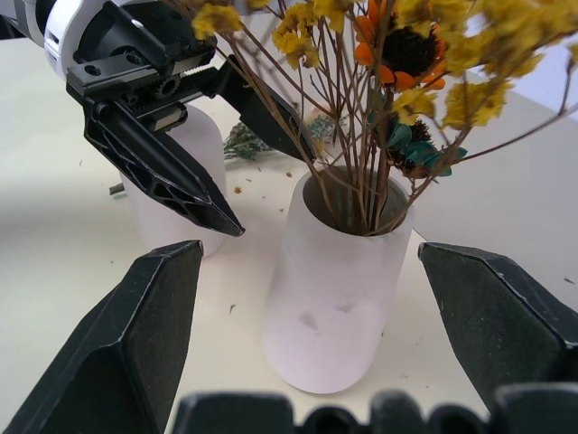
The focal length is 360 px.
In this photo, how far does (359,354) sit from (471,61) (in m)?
0.16

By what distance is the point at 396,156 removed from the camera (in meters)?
0.14

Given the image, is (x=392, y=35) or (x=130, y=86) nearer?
(x=392, y=35)

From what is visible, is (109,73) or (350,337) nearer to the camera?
(109,73)

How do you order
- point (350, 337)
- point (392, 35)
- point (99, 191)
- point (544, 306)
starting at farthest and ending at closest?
point (99, 191) > point (350, 337) > point (392, 35) > point (544, 306)

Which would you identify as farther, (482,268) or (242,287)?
(242,287)

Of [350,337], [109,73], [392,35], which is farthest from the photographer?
[350,337]

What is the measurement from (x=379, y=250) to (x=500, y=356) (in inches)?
3.49

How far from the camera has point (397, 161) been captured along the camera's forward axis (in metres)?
0.14

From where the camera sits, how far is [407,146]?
0.450ft

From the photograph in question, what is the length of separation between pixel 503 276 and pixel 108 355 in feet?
0.24

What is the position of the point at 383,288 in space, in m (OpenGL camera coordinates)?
(0.048, -0.035, -0.175)

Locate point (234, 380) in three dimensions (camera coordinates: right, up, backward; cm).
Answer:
(-3.2, -10.4, -22.5)

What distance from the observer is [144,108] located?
15.5 cm

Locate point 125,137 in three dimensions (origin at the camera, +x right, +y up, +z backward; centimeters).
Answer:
(-6.1, 3.0, -13.4)

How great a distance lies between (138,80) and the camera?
145mm

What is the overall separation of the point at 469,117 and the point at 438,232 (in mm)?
251

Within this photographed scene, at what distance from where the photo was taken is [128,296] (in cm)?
6.6

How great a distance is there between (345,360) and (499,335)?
14.3 cm

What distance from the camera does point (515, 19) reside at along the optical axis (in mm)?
84

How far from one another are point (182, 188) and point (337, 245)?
0.225 ft

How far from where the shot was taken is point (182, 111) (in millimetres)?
175

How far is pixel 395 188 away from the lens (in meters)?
0.17
